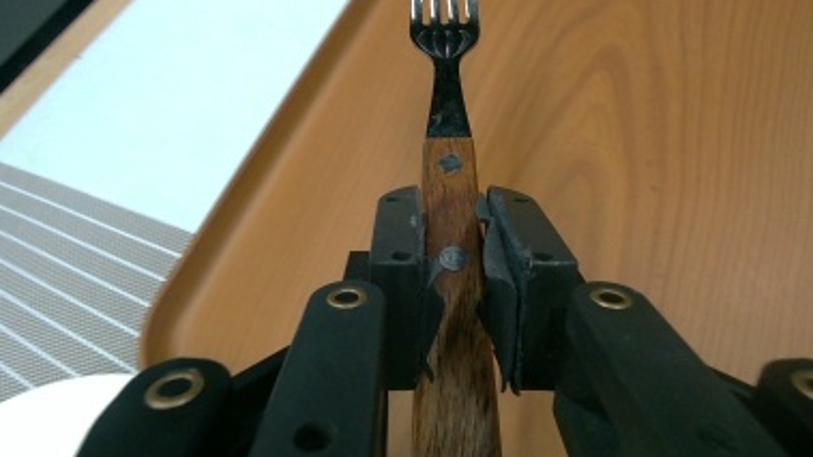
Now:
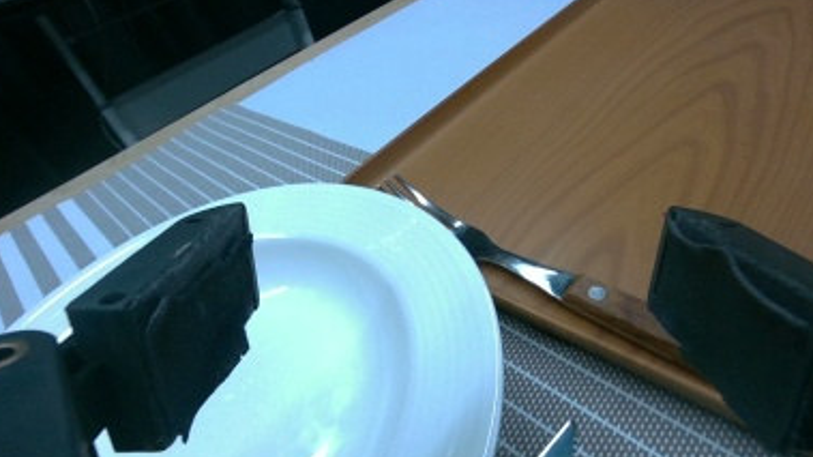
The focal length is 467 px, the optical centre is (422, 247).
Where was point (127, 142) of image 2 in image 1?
out of view
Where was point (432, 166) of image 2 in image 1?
[266, 252]
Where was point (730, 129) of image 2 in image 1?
[628, 138]
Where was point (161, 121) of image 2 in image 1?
out of view
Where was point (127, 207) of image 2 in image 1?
out of view
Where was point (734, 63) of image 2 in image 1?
[616, 14]
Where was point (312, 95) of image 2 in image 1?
[89, 126]
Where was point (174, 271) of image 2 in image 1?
on the gripper
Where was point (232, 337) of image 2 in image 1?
on the gripper
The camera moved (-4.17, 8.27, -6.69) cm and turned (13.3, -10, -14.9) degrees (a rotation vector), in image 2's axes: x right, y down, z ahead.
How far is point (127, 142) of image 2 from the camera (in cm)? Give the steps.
In image 1: out of view, so can't triangulate
Depth by eye ≈ 150.3 cm
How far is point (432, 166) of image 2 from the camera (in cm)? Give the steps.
In image 1: (266, 252)
Lens distortion: small
Without the rotation = (266, 252) rotated by (-13.3, 10, 14.9) degrees = (340, 330)
Disparity in y = 330 − 166 = 164 px
Pixels from centre = 330 − 247 = 83 px
Depth = (focal length × move down − pixels from centre × move ahead) ÷ disparity = (467 × 8.27 − 83 × (-6.69)) ÷ 164 = (3862.09 − (-555.27)) ÷ 164 = 4417.36 ÷ 164 = 26.9 cm
